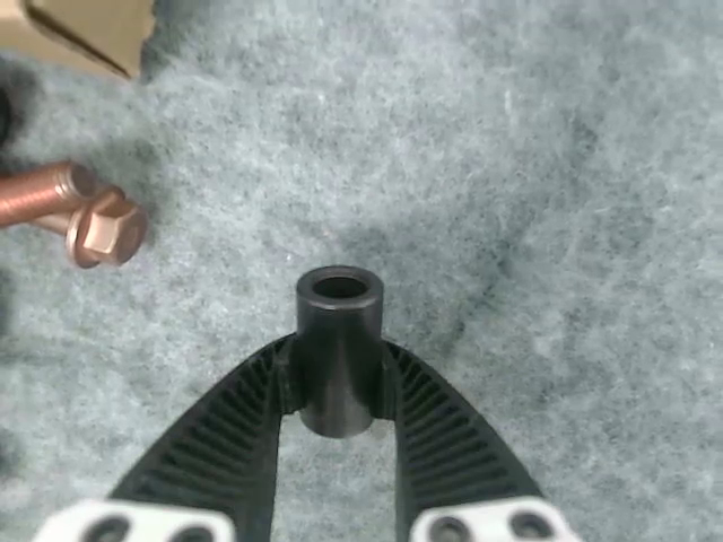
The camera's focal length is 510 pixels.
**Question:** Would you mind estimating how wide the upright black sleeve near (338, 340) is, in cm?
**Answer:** Probably around 1.9 centimeters.

